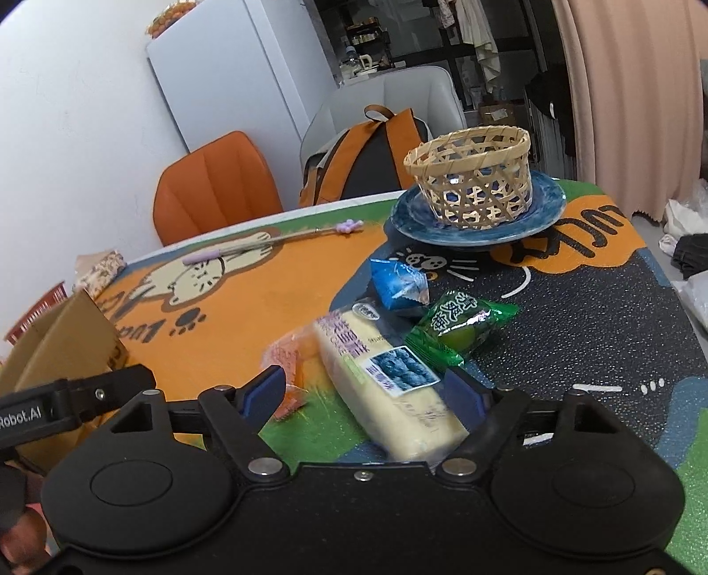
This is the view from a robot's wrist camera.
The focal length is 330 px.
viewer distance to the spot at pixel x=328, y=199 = 26.7 in
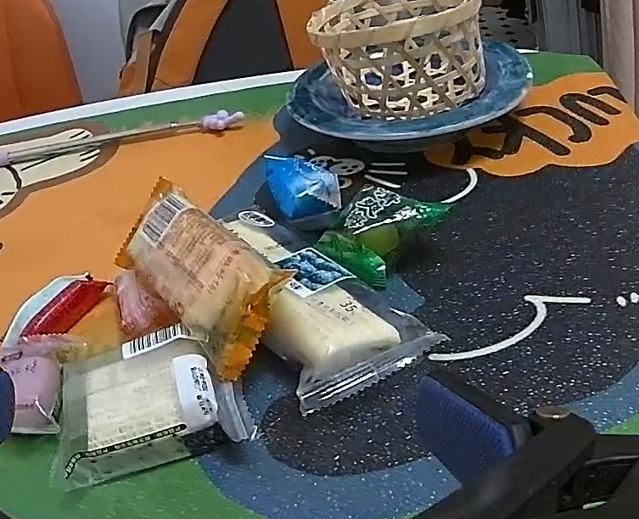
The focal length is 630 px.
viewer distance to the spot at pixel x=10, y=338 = 11.5 in
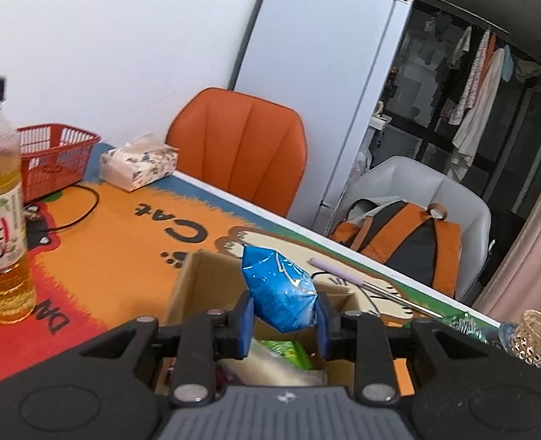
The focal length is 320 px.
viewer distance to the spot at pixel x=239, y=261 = 10.9 in
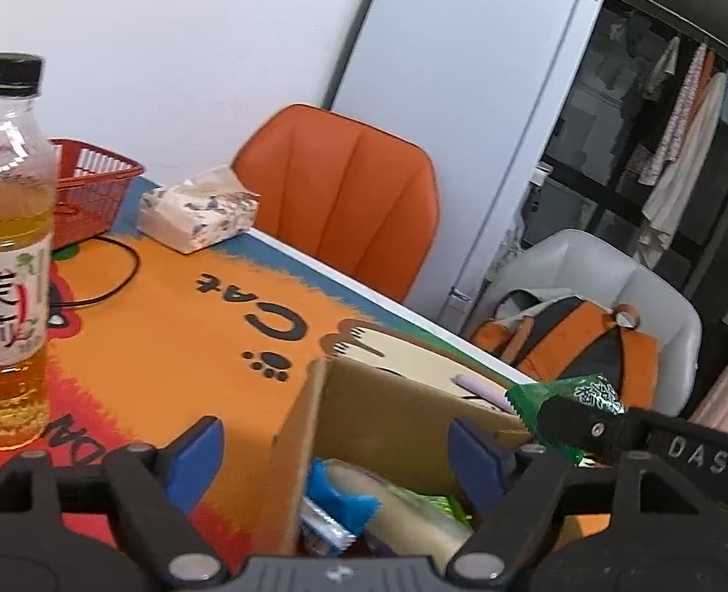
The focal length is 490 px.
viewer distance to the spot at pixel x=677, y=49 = 75.3 in
